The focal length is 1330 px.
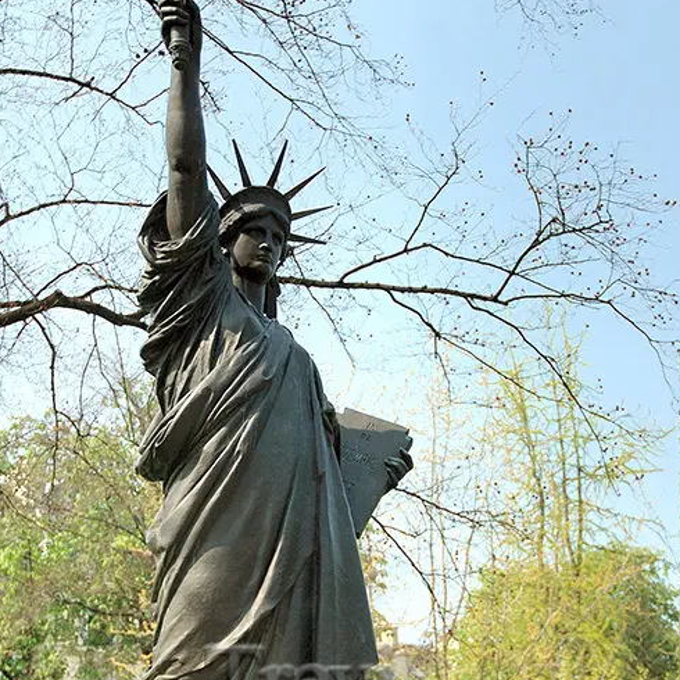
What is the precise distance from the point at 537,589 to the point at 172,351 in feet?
46.6

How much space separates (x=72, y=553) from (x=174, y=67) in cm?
1828

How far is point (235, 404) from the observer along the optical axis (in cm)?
482

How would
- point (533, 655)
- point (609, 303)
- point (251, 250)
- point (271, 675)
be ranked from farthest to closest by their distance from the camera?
point (533, 655) → point (609, 303) → point (251, 250) → point (271, 675)

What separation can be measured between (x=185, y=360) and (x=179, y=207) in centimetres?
57

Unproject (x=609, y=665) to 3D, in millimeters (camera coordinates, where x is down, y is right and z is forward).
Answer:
(4419, 3667, 17986)

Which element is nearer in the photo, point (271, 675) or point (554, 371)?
point (271, 675)

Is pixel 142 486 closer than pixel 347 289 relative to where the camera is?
No

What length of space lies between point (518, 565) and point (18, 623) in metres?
9.05

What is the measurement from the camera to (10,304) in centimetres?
1050

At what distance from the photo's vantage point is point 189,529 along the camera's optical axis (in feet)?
15.3

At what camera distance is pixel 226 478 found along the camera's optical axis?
469 centimetres

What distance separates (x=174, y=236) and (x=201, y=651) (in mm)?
1560

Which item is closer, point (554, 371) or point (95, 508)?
point (554, 371)

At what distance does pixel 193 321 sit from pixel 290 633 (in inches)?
49.1

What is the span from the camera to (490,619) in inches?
640

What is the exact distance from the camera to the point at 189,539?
4626 millimetres

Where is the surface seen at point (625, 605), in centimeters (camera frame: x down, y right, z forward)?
(422, 453, 2109)

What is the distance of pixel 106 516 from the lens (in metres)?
20.7

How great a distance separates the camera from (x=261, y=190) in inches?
212

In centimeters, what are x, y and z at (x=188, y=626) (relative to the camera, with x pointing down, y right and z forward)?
(98, -52, 451)

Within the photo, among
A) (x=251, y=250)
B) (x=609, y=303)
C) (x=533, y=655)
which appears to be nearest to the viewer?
(x=251, y=250)

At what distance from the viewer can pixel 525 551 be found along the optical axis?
1728 cm
